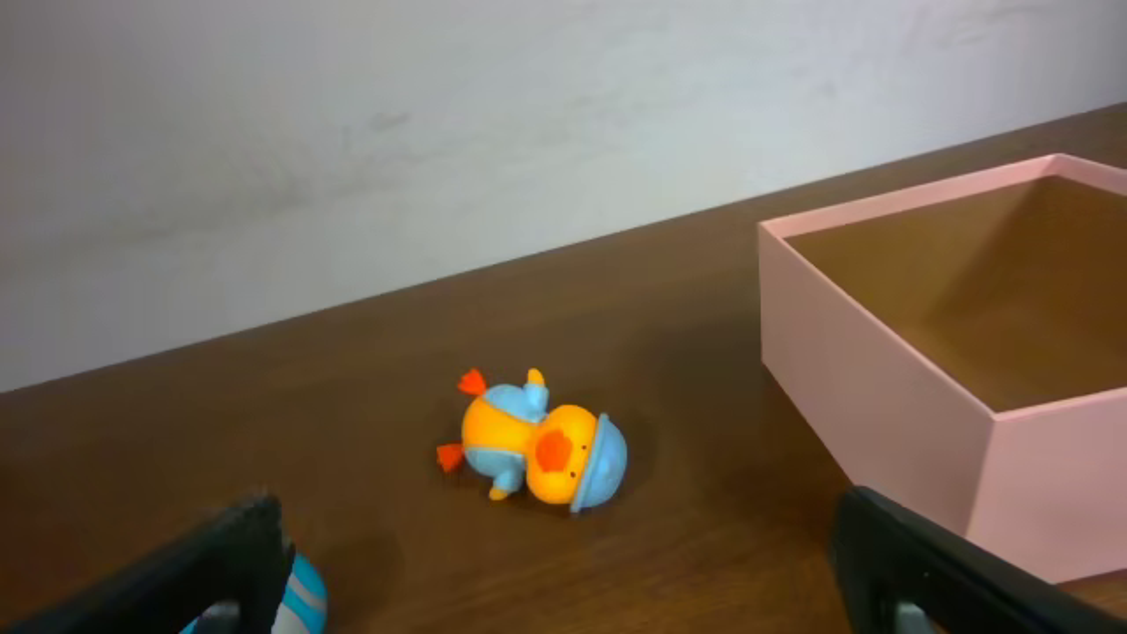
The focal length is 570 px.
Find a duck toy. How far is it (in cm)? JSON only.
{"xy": [553, 449], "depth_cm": 29.2}
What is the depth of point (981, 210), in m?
0.345
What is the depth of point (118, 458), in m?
0.442
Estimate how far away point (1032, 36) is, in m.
0.619
